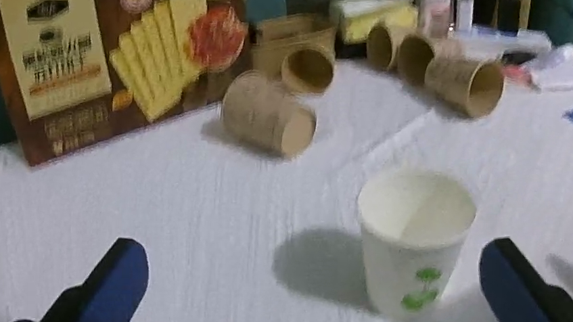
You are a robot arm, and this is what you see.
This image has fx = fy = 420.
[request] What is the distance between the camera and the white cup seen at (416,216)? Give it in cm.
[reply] The white cup seen at (416,216) sits 26.6 cm from the camera.
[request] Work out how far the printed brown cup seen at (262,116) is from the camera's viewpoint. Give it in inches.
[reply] The camera is separated from the printed brown cup seen at (262,116) by 16.6 in.
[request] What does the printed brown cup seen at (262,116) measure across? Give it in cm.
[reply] The breadth of the printed brown cup seen at (262,116) is about 6.6 cm.
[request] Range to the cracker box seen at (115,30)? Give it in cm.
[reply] In this image, the depth of the cracker box seen at (115,30) is roughly 43.9 cm.
